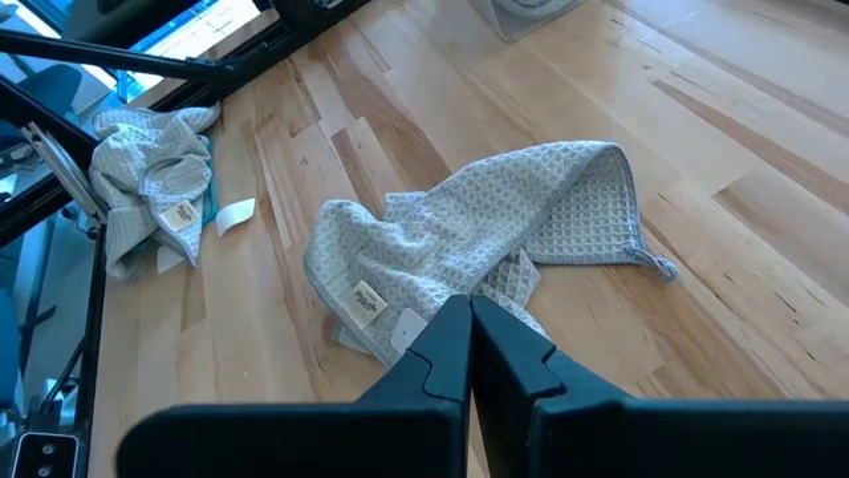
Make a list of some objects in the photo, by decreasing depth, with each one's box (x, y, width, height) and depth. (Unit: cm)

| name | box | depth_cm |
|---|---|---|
| black metal frame | [0, 0, 369, 462] | 59.8 |
| gray waffle towel | [89, 105, 131, 174] | 49.1 |
| gray waffle towel | [304, 141, 373, 225] | 31.4 |

